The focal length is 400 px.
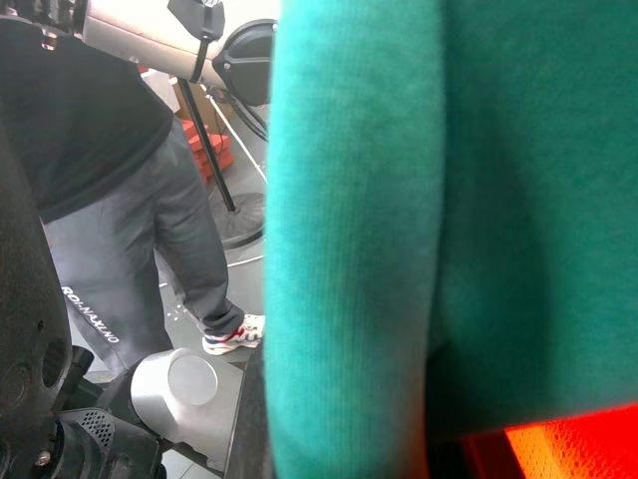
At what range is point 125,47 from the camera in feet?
1.014

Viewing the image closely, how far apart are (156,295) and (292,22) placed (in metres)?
0.781

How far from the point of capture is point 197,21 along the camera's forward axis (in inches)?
12.20

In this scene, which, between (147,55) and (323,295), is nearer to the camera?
(323,295)

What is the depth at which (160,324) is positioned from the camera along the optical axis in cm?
79.1

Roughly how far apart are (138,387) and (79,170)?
36.8 cm

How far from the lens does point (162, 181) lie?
0.689 meters

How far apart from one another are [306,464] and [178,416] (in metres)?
0.341

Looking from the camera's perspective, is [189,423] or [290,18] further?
[189,423]

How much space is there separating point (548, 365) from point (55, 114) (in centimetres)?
60.7

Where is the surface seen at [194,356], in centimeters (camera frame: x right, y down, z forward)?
(-11.7, 11.6, 38.6)

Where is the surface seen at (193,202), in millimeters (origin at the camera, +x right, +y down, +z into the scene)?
(-235, -73, 772)

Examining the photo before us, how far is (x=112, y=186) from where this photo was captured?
608mm

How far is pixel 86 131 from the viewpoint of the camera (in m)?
0.552

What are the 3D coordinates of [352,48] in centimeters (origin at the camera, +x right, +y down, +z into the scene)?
(0.5, -2.4, 4.9)

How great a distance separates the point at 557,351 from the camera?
0.199 feet

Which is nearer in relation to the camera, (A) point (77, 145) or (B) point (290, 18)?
(B) point (290, 18)

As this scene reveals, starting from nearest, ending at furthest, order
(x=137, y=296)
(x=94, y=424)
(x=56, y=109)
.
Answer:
(x=94, y=424) < (x=56, y=109) < (x=137, y=296)

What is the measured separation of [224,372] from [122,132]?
0.411 meters

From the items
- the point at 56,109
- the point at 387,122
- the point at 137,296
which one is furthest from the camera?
the point at 137,296

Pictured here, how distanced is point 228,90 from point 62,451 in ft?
0.930

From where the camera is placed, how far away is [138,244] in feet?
2.236

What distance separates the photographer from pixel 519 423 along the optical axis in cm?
6.3
